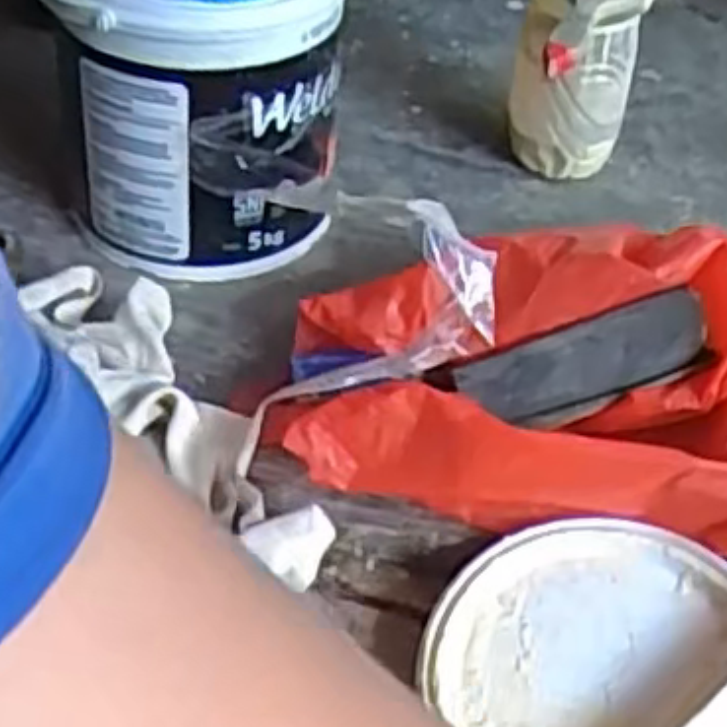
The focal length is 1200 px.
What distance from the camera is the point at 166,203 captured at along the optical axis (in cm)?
74.2

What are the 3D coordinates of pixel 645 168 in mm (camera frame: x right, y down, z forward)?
(215, -149, 900)

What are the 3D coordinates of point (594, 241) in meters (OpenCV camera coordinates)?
(0.129, -0.068, 0.661)

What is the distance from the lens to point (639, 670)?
57.6cm

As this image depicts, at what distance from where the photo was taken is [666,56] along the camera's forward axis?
0.99 metres

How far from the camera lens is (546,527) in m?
0.62

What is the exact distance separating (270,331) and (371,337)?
0.11 metres

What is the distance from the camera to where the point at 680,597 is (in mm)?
599

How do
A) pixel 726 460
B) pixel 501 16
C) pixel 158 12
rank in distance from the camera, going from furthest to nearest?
pixel 501 16 → pixel 158 12 → pixel 726 460

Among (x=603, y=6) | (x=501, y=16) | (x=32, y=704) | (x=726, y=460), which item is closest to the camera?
(x=32, y=704)

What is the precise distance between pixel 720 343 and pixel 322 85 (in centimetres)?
28.7

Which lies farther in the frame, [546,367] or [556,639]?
[546,367]

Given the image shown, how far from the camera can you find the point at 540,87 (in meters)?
0.82

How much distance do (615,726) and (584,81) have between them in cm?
42.9

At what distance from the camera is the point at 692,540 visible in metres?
0.61

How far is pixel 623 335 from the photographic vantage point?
25.70 inches

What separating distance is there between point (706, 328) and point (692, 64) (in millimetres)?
448

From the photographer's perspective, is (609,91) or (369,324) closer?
(369,324)

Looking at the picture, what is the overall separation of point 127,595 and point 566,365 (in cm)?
48.1

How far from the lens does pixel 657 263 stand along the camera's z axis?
25.41 inches

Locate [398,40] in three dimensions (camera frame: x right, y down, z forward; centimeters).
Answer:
(3.1, -28.8, 105.8)

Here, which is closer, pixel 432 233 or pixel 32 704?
pixel 32 704

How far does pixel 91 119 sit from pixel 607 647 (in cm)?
41.9
